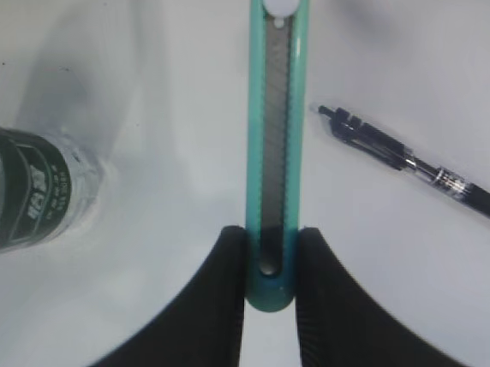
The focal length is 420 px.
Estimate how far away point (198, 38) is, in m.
0.249
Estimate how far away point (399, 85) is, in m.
0.243
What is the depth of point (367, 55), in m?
0.245
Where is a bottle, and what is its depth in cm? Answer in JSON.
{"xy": [43, 179], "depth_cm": 19.1}
